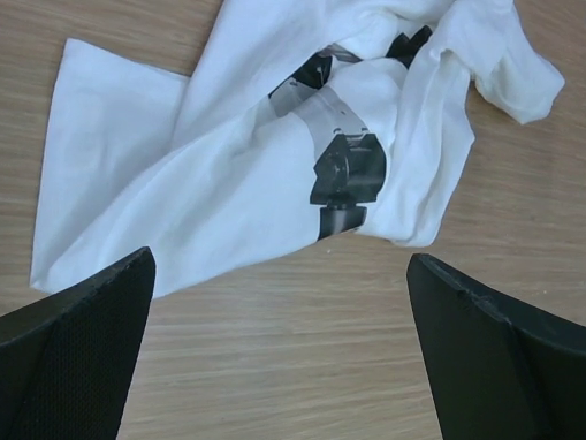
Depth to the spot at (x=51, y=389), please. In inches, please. 3.3 inches
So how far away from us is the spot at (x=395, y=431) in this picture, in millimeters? 425 millimeters
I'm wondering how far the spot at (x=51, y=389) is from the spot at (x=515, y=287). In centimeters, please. 51.3 centimeters
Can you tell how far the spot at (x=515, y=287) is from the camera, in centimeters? 50.4 centimeters
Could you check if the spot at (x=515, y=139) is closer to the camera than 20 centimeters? nope
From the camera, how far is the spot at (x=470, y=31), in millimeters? 376 millimeters
